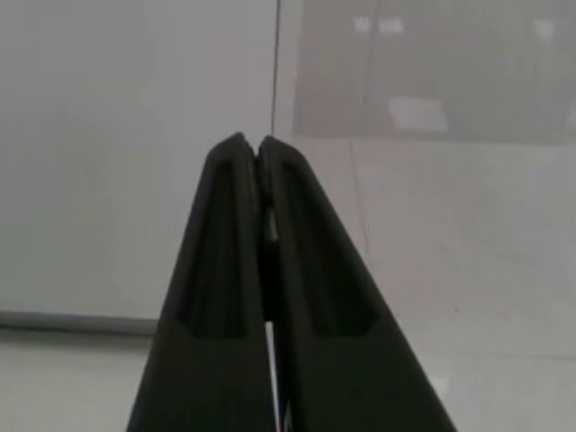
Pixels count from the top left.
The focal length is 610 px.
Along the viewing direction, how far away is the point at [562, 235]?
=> about 97.5 cm
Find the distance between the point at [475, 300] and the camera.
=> about 89.1 cm
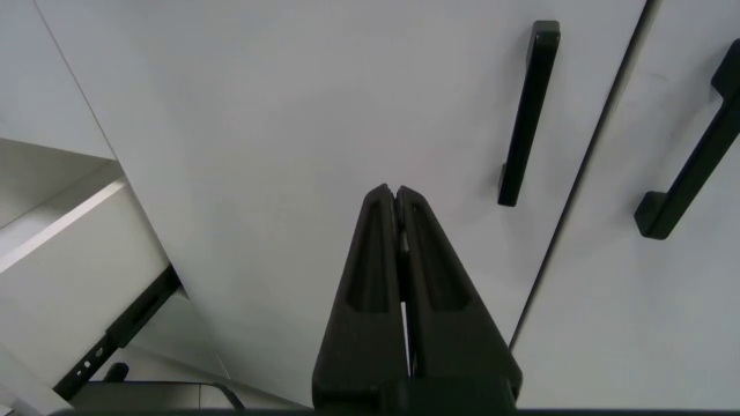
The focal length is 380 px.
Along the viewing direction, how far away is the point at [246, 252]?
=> about 36.3 cm
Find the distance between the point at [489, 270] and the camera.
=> about 27.1 cm
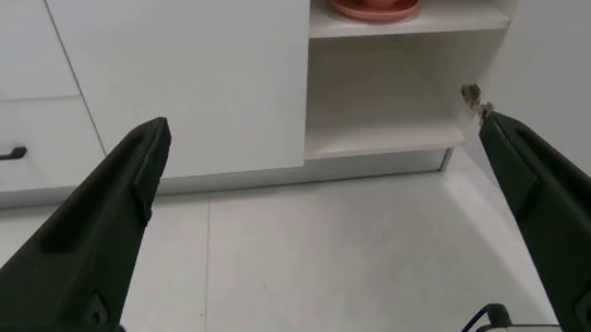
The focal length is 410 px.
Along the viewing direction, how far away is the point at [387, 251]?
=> about 82.1 cm
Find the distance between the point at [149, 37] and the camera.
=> about 63.2 cm
